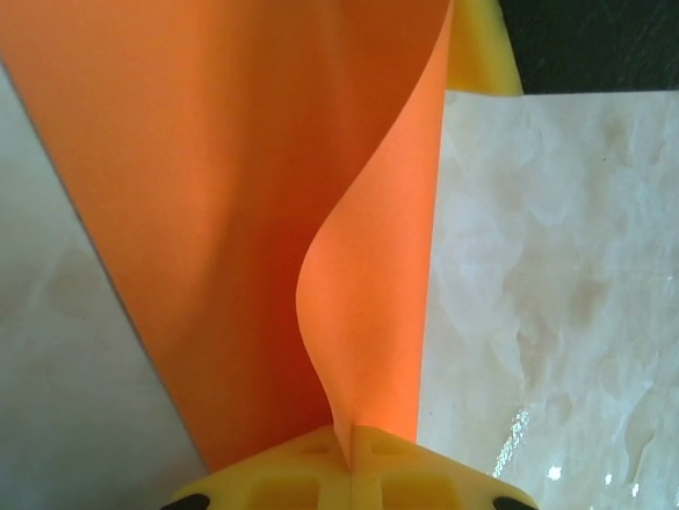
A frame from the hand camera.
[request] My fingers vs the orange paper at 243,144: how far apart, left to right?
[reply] Close to 0.019 m left.
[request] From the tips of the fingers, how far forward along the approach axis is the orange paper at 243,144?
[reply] Approx. 0.013 m.
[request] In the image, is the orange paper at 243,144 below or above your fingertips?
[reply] In the image, the orange paper at 243,144 is above the fingertips.
